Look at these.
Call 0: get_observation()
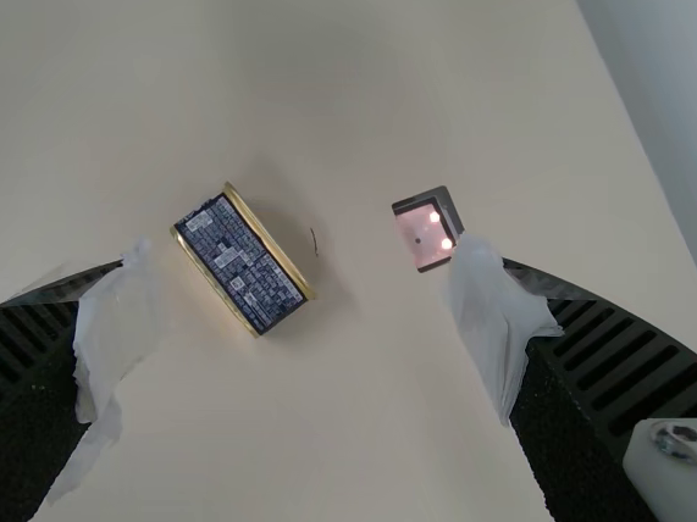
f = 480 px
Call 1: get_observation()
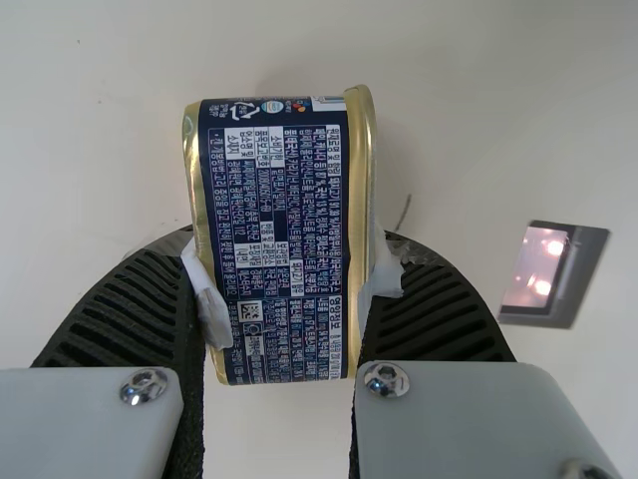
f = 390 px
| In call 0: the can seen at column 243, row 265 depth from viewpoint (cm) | 31.4 |
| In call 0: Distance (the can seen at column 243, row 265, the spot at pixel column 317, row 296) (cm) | 7.5 |
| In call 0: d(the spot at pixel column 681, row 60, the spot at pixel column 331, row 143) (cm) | 31.8 |
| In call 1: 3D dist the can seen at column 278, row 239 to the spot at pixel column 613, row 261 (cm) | 20.9 |
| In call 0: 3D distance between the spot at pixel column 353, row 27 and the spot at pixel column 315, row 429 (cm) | 33.3 |
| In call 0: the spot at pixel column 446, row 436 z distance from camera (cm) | 36.8 |
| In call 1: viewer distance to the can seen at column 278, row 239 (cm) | 9.8 |
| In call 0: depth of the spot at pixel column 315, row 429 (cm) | 35.2 |
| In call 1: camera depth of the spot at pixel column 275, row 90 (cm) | 15.8 |
